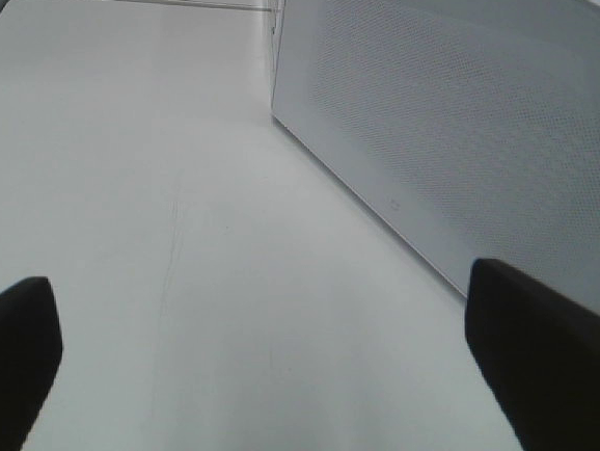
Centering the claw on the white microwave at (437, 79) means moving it 5 inches right and 0 inches up.
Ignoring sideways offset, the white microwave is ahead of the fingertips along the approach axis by 10 inches.
